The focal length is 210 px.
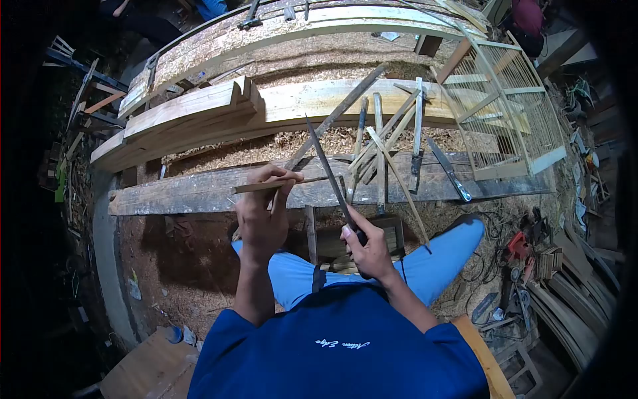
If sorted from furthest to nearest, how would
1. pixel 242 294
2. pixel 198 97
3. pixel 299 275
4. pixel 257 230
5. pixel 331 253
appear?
1. pixel 331 253
2. pixel 299 275
3. pixel 198 97
4. pixel 242 294
5. pixel 257 230

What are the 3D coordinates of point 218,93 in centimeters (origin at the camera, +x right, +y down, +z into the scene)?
(-24.4, -26.3, 39.5)

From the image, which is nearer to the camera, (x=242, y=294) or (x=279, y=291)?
(x=242, y=294)

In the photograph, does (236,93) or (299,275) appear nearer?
(236,93)

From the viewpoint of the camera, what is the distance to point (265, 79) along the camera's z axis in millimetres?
775

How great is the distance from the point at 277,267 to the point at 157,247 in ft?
4.394

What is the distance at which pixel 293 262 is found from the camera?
0.580 meters

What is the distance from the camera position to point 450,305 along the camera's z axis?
0.850 m

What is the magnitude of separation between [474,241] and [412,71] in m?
0.889

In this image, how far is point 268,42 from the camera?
0.582 m

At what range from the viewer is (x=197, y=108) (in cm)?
40.4

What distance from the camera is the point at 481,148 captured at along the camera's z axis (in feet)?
2.740

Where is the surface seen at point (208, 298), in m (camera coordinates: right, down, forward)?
(-0.737, 0.634, 1.095)

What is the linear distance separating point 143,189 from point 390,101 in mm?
940

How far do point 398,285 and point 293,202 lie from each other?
308 millimetres

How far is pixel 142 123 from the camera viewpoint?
458mm

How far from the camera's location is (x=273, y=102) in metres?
0.501

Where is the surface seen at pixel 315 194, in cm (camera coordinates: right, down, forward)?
(-1.1, -1.9, 49.1)

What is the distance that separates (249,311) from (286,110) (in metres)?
0.475

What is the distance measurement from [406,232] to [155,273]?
6.264 feet

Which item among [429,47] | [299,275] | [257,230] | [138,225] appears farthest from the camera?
[138,225]

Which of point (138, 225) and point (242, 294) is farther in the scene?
point (138, 225)

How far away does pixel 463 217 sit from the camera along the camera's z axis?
537 millimetres
